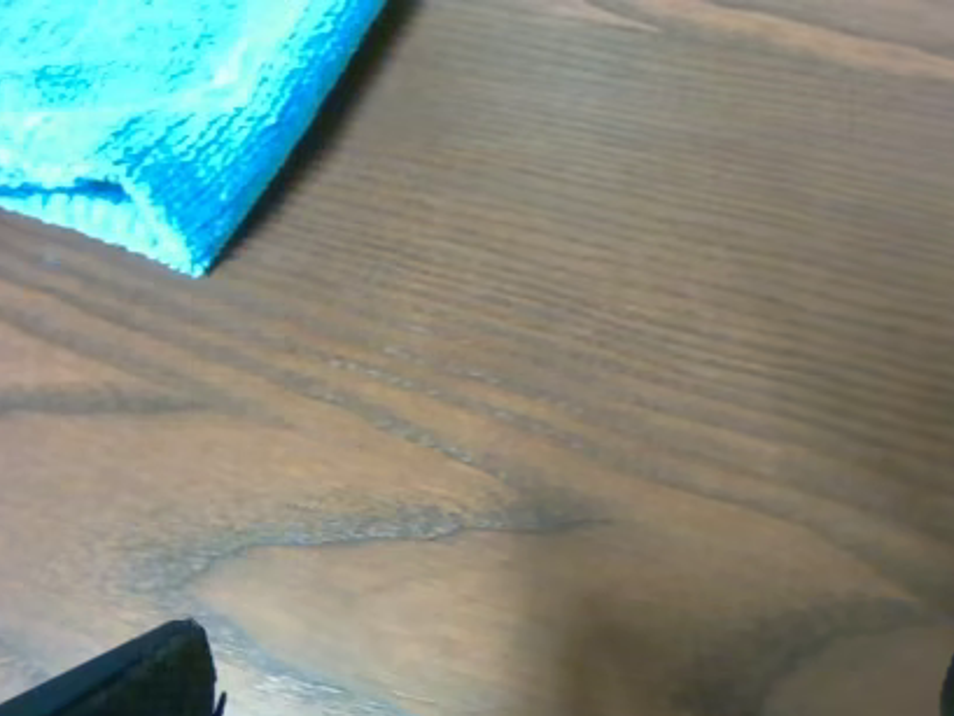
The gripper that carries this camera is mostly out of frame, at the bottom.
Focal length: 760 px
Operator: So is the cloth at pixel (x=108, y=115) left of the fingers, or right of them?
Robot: left
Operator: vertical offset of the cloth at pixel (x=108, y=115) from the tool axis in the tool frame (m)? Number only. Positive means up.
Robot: 0.060
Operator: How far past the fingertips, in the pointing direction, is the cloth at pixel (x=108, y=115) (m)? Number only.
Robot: 0.163
